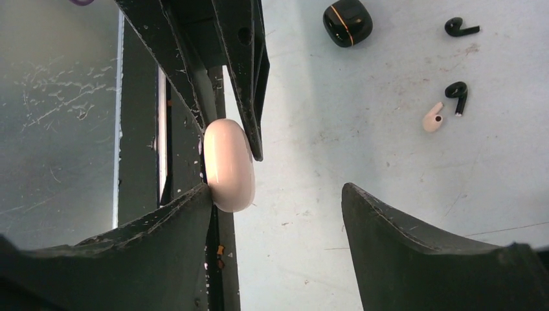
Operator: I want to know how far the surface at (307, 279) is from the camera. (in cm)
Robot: 27.0 cm from the camera.
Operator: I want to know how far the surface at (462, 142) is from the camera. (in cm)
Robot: 25.6 cm from the camera.
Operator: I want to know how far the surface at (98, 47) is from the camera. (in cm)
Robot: 41.9 cm from the camera.
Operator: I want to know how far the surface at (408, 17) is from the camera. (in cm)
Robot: 29.5 cm from the camera.
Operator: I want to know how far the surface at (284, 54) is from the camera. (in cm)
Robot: 32.8 cm from the camera.
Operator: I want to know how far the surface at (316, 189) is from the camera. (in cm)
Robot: 28.5 cm from the camera.
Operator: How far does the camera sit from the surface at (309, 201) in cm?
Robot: Roughly 28.5 cm from the viewpoint.
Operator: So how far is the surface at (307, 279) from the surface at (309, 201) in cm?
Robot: Somewhere around 7.5 cm.
